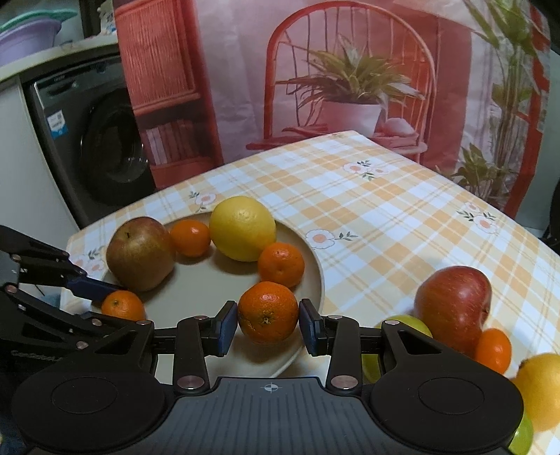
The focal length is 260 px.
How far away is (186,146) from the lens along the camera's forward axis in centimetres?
58.8

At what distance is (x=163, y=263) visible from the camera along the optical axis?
0.208m

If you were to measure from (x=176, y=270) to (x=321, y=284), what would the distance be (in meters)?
0.138

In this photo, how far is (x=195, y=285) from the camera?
224 mm

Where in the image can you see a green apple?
[413, 322]

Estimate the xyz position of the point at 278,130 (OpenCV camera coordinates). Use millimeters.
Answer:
(25, -267, 571)

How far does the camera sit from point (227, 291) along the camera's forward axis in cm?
21.7

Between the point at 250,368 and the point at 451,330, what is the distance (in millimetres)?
133

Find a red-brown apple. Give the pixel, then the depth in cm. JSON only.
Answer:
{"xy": [140, 253], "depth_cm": 19.0}

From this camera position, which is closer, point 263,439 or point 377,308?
point 263,439

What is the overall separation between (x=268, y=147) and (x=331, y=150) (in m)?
0.213

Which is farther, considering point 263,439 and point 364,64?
point 364,64

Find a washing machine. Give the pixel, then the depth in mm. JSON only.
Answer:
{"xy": [91, 140], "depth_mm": 705}

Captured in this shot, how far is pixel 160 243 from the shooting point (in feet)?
0.666

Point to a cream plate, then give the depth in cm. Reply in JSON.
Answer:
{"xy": [196, 280], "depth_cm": 22.8}

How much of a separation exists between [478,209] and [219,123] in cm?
54.6

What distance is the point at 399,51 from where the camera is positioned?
0.404m

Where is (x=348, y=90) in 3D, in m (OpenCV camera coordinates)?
(0.177, -0.342, 0.487)

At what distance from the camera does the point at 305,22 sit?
0.389 meters

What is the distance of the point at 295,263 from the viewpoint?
0.196 m

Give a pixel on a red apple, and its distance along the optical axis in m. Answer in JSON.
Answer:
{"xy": [453, 307], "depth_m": 0.127}

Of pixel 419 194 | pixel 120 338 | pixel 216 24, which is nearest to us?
pixel 120 338

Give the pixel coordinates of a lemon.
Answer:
(541,395)
